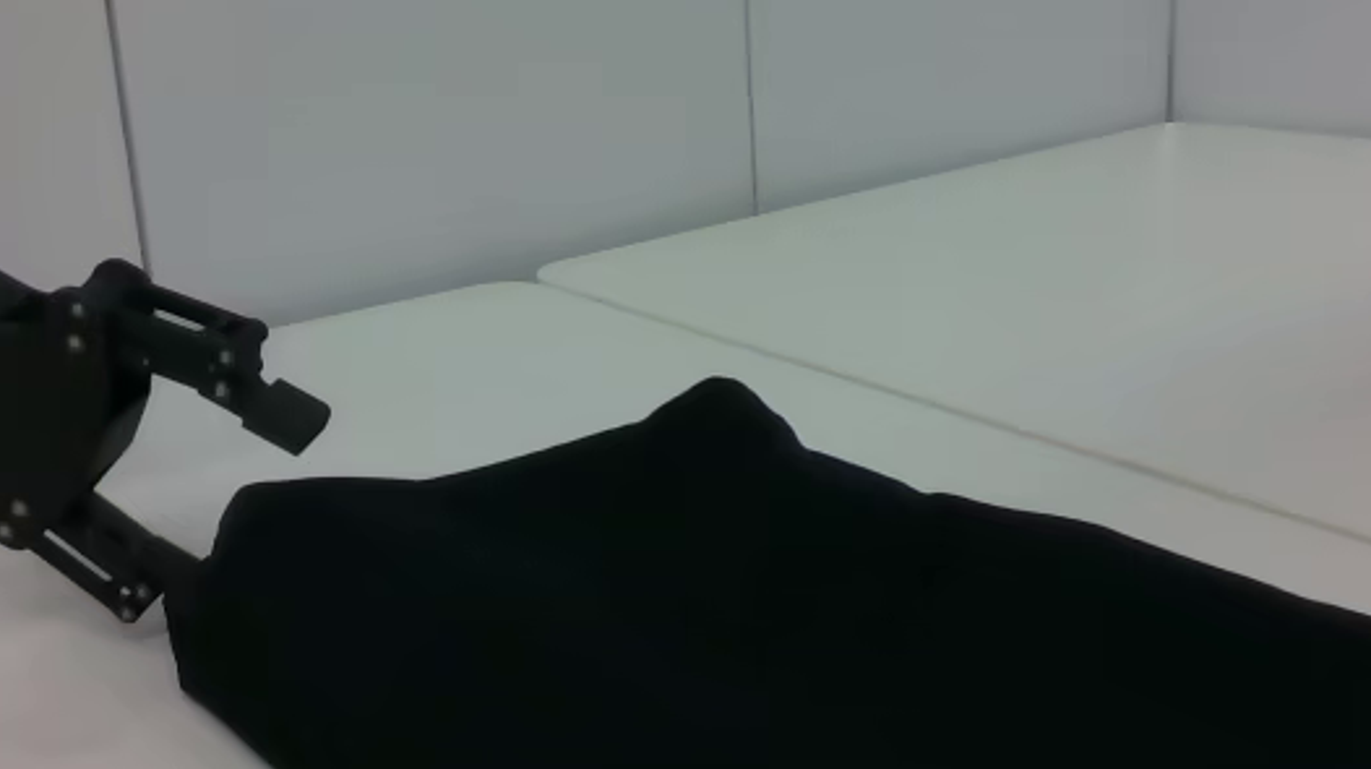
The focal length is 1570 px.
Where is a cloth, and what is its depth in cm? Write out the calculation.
Pixel: (811, 642)
Edges: (168, 612), (1361, 612)
Size in the image = 1361 - 168 = 1193 px
True size ≈ 33.1 cm
Distance = focal length * true size / size in the image = 1570 * 33.1 / 1193 = 43.6 cm
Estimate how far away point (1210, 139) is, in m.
1.150
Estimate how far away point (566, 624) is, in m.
0.444
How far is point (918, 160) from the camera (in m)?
1.084
